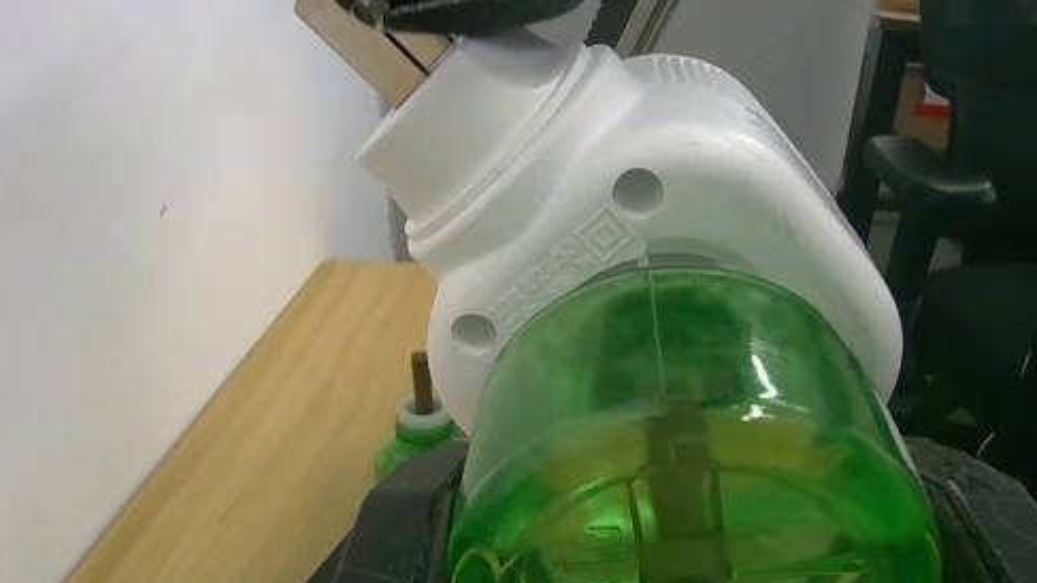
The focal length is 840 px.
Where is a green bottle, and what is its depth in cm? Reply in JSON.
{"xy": [697, 560], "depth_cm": 6.9}
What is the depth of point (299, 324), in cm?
46.8
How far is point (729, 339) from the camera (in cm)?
7.3
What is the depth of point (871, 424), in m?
0.07
